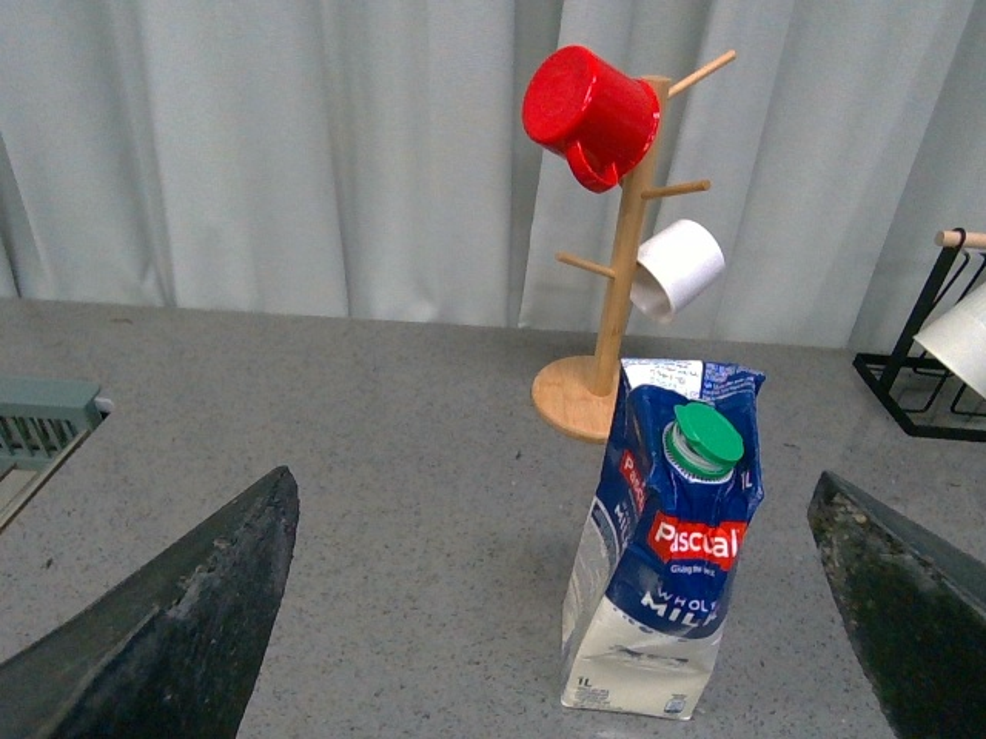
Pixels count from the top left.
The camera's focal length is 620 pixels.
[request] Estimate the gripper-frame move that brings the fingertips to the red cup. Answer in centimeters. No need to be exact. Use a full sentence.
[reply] The three-part move needed to put the fingertips on the red cup is 5 centimeters right, 3 centimeters up and 34 centimeters forward.
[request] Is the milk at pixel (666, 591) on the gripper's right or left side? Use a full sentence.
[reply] Horizontally, the milk is offset from the gripper to the right.
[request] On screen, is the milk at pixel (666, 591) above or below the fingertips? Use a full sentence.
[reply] In the photo, the milk at pixel (666, 591) is below the fingertips.
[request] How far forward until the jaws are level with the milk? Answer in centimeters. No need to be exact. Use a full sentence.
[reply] The approach-axis offset between the TCP and the milk is 10 centimeters.
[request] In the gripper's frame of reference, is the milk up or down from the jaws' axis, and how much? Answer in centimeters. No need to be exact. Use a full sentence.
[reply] To bring the jaws onto the milk vertically in the wrist view, the gripper should travel 14 centimeters down.
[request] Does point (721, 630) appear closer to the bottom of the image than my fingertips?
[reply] Yes.
